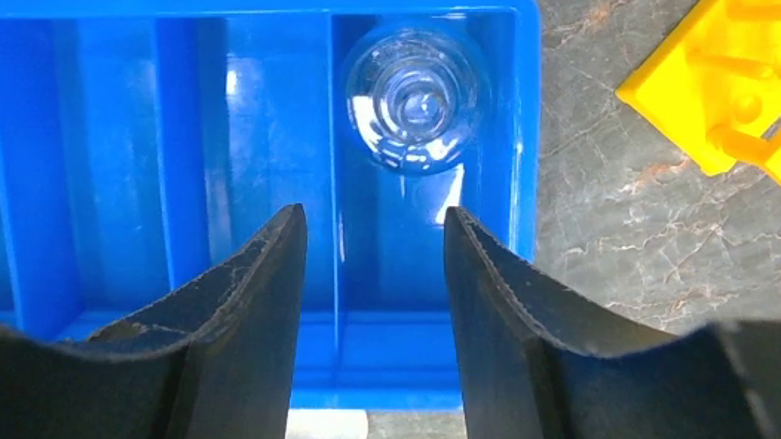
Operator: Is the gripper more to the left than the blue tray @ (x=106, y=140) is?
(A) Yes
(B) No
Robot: B
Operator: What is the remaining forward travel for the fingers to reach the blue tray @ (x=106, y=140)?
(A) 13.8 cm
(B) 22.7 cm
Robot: A
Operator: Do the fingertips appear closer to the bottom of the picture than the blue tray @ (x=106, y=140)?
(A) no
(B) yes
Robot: B
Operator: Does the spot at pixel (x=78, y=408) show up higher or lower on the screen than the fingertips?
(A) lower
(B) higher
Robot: A
